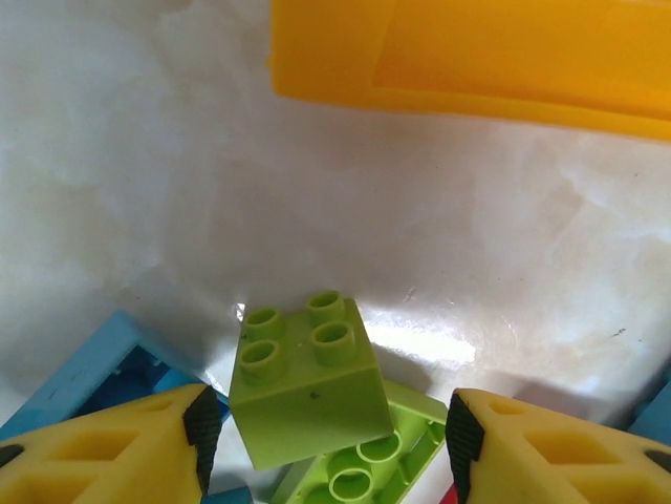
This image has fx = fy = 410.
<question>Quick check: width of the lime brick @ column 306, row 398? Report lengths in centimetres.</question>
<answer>3.0 cm</answer>
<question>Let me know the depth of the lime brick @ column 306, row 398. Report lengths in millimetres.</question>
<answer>82 mm</answer>
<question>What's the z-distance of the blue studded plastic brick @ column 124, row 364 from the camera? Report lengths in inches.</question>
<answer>3.8 in</answer>
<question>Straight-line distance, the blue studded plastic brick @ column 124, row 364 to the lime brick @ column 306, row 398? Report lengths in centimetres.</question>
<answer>4.6 cm</answer>
